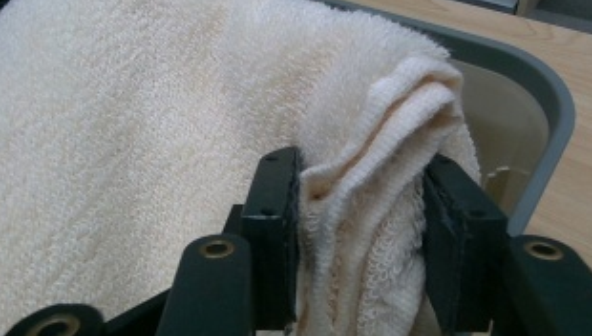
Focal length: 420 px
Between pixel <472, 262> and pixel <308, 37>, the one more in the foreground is pixel <472, 262>.
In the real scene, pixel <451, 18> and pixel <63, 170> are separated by 31 centimetres, point to point.
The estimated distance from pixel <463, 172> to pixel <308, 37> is 5 centimetres.
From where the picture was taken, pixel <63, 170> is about 12 centimetres away.
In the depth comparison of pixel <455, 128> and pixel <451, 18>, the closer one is pixel <455, 128>.
